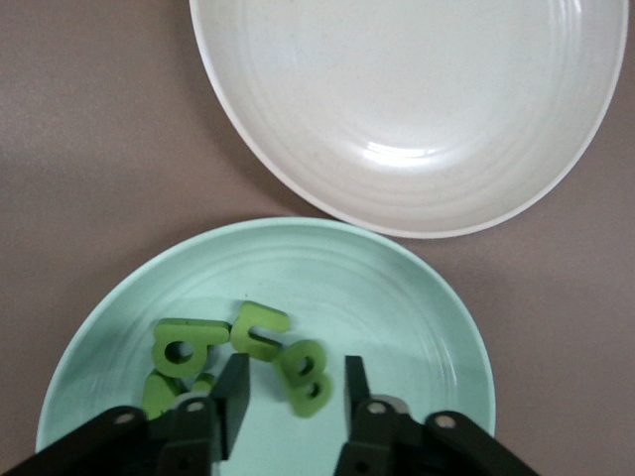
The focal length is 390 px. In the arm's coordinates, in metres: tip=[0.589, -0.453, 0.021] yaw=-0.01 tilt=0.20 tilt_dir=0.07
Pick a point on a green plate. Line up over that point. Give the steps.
Green plate: at (397, 297)
Going straight down, the gripper lands at: (296, 387)
Gap right in the image ≈ 0.052 m
Gap up in the image ≈ 0.034 m
Image right, in the arm's axes = (cos(yaw), sin(yaw)) = (cos(-0.01), sin(-0.01)) = (1.000, -0.010)
Image up, in the arm's axes = (-sin(yaw), cos(yaw)) = (0.010, 1.000)
Move = gap right · image right + gap up · image up = 0.052 · (1.000, -0.010) + 0.034 · (0.010, 1.000) = (0.052, 0.033) m
Goal = tip + move = (0.589, -0.453) + (0.052, 0.033) = (0.641, -0.420) m
Distance to move = √(0.052² + 0.033²) = 0.062 m
Lined up to begin with (within 0.02 m)? 0.062 ≥ 0.02, so no
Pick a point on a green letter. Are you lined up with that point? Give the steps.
Green letter: at (303, 375)
Going straight down, the gripper lands at: (296, 387)
Gap right in the image ≈ 0.002 m
Gap up in the image ≈ 0.009 m
Image right, in the arm's axes = (cos(yaw), sin(yaw)) = (cos(-0.01), sin(-0.01)) = (1.000, -0.010)
Image up, in the arm's axes = (-sin(yaw), cos(yaw)) = (0.010, 1.000)
Move = gap right · image right + gap up · image up = 0.002 · (1.000, -0.010) + 0.009 · (0.010, 1.000) = (0.002, 0.009) m
Goal = tip + move = (0.589, -0.453) + (0.002, 0.009) = (0.591, -0.444) m
Distance to move = √(0.002² + 0.009²) = 0.009 m
Lined up (within 0.02 m)? 0.009 < 0.02, so yes
